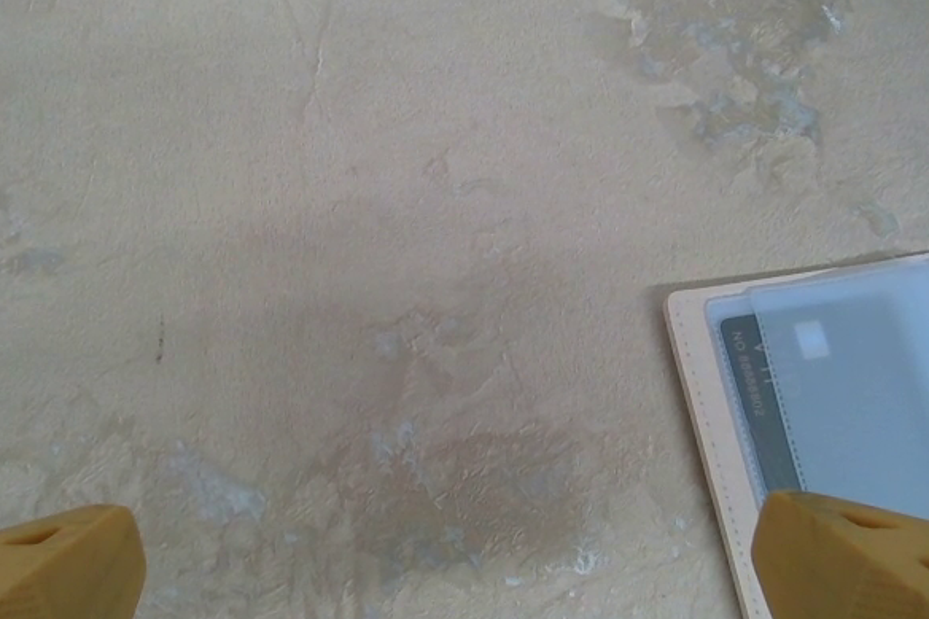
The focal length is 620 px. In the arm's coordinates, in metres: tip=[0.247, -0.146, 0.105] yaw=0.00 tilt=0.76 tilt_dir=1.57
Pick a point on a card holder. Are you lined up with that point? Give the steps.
Card holder: at (872, 416)
Where the gripper would land if lowered vertically: (441, 511)
Offset right in the image: about 0.128 m
Offset up in the image: about 0.027 m
Image right, in the arm's axes = (cos(yaw), sin(yaw)) = (cos(0.00), sin(0.00)) = (1.000, 0.000)
Image up, in the arm's axes = (-sin(yaw), cos(yaw)) = (0.000, 1.000)
Move = offset right * image right + offset up * image up = 0.128 * (1.000, 0.000) + 0.027 * (0.000, 1.000) = (0.128, 0.027) m
New position = tip + move = (0.247, -0.146) + (0.128, 0.027) = (0.375, -0.119) m
Distance to move = sqrt(0.128^2 + 0.027^2) = 0.131 m
Lined up (within 0.02 m)? 0.131 >= 0.02, so no
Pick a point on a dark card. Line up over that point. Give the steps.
Dark card: at (756, 395)
Where the gripper would land if lowered vertically: (441, 511)
Offset right in the image: about 0.095 m
Offset up in the image: about 0.034 m
Image right, in the arm's axes = (cos(yaw), sin(yaw)) = (cos(0.00), sin(0.00)) = (1.000, 0.000)
Image up, in the arm's axes = (-sin(yaw), cos(yaw)) = (0.000, 1.000)
Move = offset right * image right + offset up * image up = 0.095 * (1.000, 0.000) + 0.034 * (0.000, 1.000) = (0.095, 0.034) m
New position = tip + move = (0.247, -0.146) + (0.095, 0.034) = (0.342, -0.112) m
Distance to move = sqrt(0.095^2 + 0.034^2) = 0.101 m
Lined up before the move (within 0.02 m)? 0.101 >= 0.02, so no
